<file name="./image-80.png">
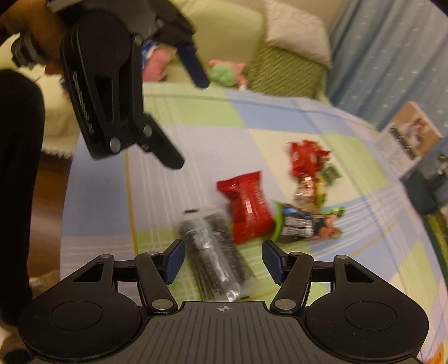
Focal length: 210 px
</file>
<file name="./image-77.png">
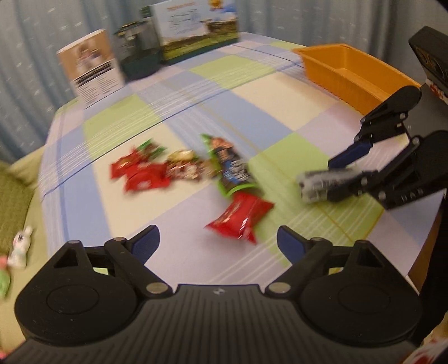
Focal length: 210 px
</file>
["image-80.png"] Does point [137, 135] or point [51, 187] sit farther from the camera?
Point [51, 187].
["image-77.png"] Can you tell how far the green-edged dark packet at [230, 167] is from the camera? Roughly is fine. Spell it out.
Twenty-four centimetres.
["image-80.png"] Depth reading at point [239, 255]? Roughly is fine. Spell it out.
Sixteen centimetres.
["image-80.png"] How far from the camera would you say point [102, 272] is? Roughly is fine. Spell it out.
Seven centimetres.
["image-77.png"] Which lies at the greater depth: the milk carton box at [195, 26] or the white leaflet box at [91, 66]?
The milk carton box.
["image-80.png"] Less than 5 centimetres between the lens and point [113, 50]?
Nope.
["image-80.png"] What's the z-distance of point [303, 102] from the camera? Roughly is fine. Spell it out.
Forty-four centimetres.
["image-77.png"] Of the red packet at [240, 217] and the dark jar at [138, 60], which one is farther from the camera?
The dark jar.
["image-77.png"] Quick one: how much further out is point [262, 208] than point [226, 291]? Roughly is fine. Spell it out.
Sixteen centimetres.
